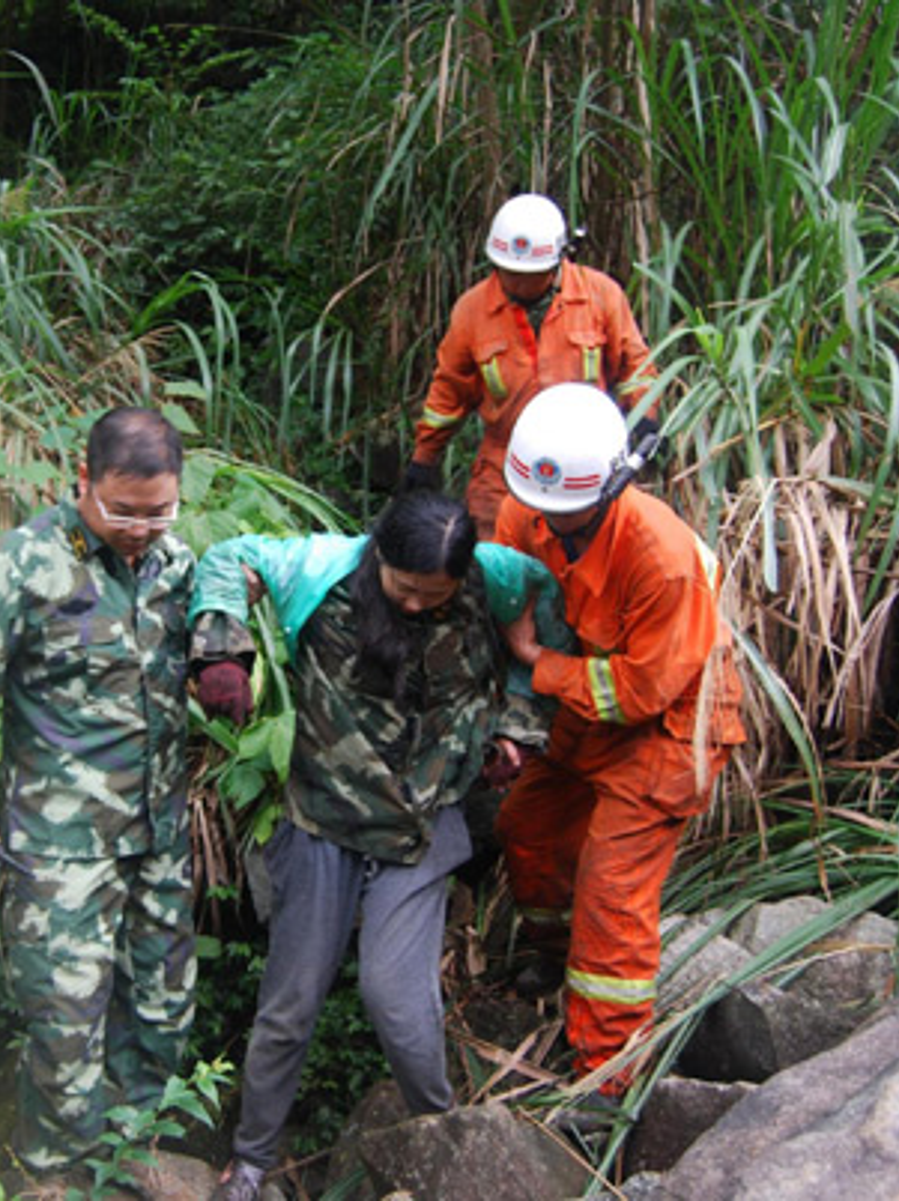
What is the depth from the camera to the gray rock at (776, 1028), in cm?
295.9
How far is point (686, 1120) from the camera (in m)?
2.77
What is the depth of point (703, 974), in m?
3.25
